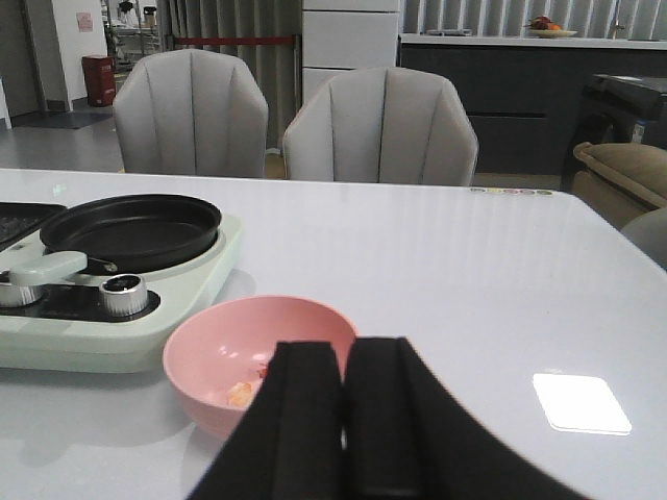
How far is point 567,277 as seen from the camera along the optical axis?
1.929 feet

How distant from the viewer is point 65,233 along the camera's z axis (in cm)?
51.0

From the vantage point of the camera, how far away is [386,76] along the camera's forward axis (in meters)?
1.355

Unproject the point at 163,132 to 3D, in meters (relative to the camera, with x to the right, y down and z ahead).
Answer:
(-0.567, -0.355, 1.743)

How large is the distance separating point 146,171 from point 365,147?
31.28 inches

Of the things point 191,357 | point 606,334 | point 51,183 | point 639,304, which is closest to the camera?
point 191,357

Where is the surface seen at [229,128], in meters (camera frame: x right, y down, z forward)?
(-0.345, -0.374, 1.759)

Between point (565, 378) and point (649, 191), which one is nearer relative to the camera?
point (565, 378)

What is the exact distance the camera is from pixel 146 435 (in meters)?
0.354

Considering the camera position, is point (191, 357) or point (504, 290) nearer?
point (191, 357)

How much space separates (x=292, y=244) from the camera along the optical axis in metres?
0.658

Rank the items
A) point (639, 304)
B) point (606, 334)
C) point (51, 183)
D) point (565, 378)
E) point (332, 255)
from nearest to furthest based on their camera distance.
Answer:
point (565, 378)
point (606, 334)
point (639, 304)
point (332, 255)
point (51, 183)

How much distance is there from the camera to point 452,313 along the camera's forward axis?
1.674ft

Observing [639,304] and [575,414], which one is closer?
[575,414]

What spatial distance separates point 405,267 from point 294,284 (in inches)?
5.43

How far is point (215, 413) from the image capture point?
11.71 inches

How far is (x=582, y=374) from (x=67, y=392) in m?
0.408

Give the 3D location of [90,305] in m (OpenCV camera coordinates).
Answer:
(-0.182, 0.051, 0.391)

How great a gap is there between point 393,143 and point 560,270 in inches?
31.37

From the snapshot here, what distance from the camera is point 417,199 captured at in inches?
32.94

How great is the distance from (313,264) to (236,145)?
1.243 m

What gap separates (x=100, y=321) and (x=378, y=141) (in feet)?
3.524

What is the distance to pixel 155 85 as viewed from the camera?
1.712m
